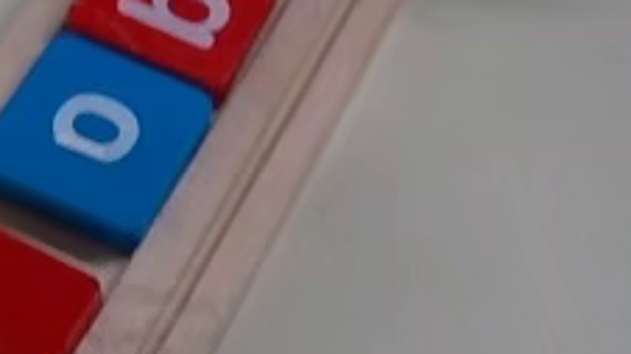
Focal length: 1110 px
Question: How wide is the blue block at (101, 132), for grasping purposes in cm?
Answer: roughly 3.1 centimeters

